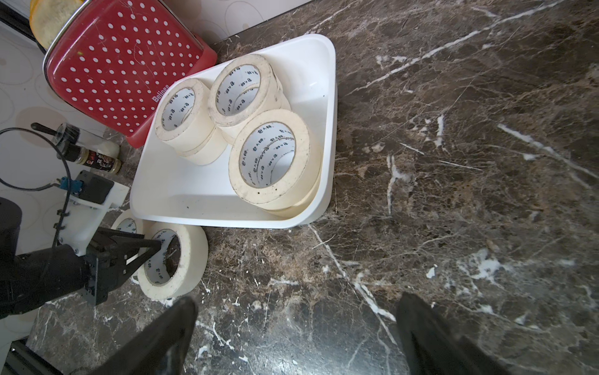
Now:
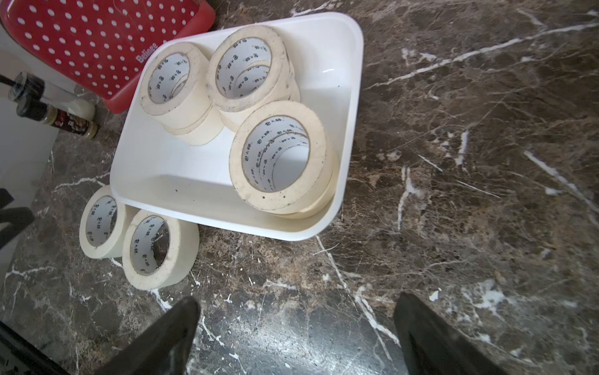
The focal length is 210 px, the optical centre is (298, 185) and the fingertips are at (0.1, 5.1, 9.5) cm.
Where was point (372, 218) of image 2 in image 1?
[364, 206]
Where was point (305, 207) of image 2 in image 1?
[298, 200]
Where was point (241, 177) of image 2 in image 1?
[238, 179]
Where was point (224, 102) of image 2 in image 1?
[223, 119]
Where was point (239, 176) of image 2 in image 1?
[237, 178]
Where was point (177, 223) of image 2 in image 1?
[186, 232]
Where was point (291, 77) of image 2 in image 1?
[280, 92]
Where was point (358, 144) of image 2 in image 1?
[345, 142]
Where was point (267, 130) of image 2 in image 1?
[261, 138]
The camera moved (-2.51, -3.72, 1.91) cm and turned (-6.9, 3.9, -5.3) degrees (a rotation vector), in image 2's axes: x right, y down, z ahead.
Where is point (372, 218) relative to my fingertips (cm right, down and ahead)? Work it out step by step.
Same point in image 1: (364, 206)
Lens distortion: small
Corrected for the turn = (364, 206) rotated by (6.9, -3.9, 5.3) degrees = (347, 186)
Shift in y = 186 - 218 = -32 px
Pixels from centre = 186 - 185 = 1 px
Depth = (focal length * move down - pixels from centre * move ahead) / shift = (210 * (-3.72) - 1 * 1.91) / (-32) = (-781.2 - 1.91) / (-32) = -783.11 / (-32) = 24.5 cm
Right of the camera: about 8.7 cm
Down from the camera: about 3.5 cm
Offset = (right, down, depth) - fingertips = (8.7, 3.5, 24.5) - (0.1, 5.1, 9.5) = (8.6, -1.6, 15.0) cm
If I closed now, would that point be between the fingertips? no
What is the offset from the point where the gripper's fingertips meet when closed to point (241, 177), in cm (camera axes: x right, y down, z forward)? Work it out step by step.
Same point in image 1: (238, 179)
Lens distortion: small
Corrected for the turn = (238, 179) rotated by (6.9, -3.9, 5.3) degrees = (223, 147)
Shift in y = 147 - 177 = -30 px
Pixels from centre = 147 - 185 = -38 px
Depth = (focal length * move down - pixels from centre * move ahead) / shift = (210 * (-3.72) - (-38) * 1.91) / (-30) = (-781.2 - (-72.58)) / (-30) = -708.62 / (-30) = 23.6 cm
Right of the camera = (x - centre x) * depth / focal length = (241 - 298) * 23.6 / 210 = -6.4 cm
Down from the camera = (y - centre y) * depth / focal length = (177 - 185) * 23.6 / 210 = -0.9 cm
Offset = (right, down, depth) - fingertips = (-6.4, -0.9, 23.6) - (0.1, 5.1, 9.5) = (-6.5, -6.0, 14.1) cm
If I closed now, would that point be between the fingertips? no
